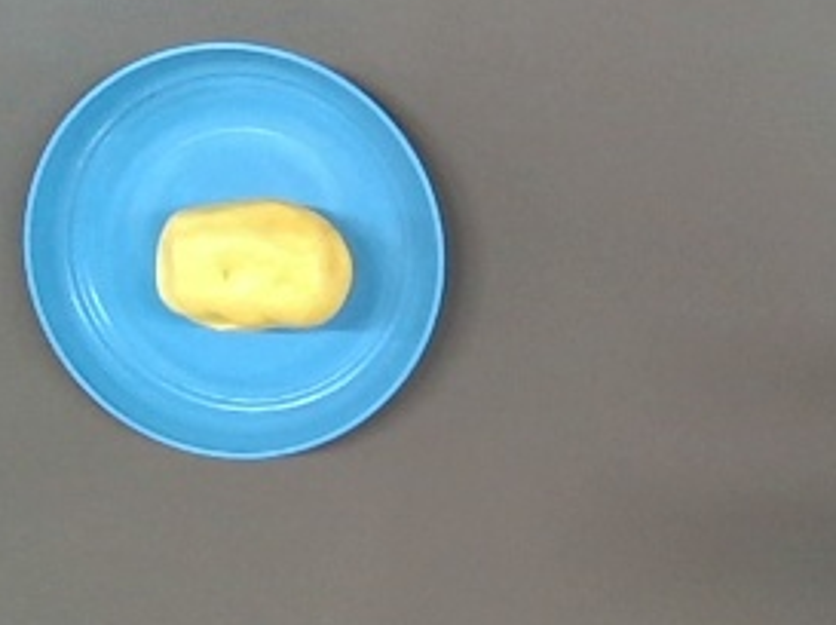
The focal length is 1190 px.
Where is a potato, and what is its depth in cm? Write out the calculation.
Position in the image: (243, 265)
Edges: (157, 265), (350, 265)
Span in pixels = 350 - 157 = 193 px
Real span ≈ 8.6 cm
Distance from the camera = focal length × real span / span in pixels = 1190 × 8.6 / 193 = 53.0 cm
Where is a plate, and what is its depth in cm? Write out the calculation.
Position in the image: (203, 124)
Edges: (26, 251), (442, 251)
Span in pixels = 442 - 26 = 416 px
Real span ≈ 19.7 cm
Distance from the camera = focal length × real span / span in pixels = 1190 × 19.7 / 416 = 56.4 cm
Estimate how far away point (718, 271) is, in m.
0.58
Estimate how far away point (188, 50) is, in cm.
53.7
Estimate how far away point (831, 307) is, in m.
0.58
